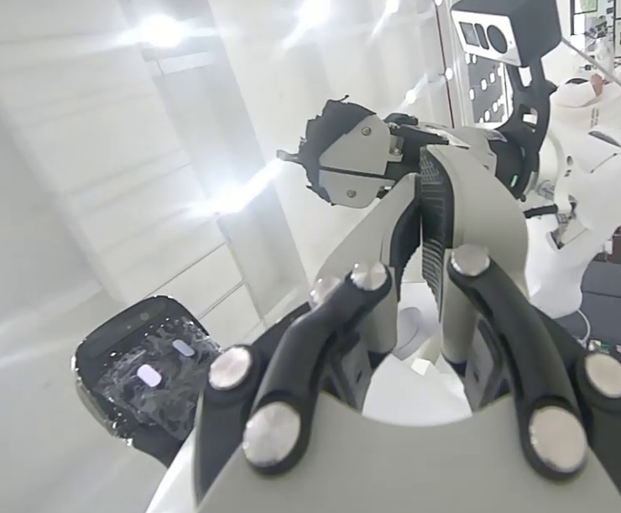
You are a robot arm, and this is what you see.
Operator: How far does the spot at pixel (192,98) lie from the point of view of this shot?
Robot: The camera is 4.0 m from the spot at pixel (192,98).
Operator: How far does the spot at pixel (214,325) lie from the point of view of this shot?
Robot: The camera is 4.6 m from the spot at pixel (214,325).
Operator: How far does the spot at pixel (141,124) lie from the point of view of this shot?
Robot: The camera is 3.5 m from the spot at pixel (141,124).
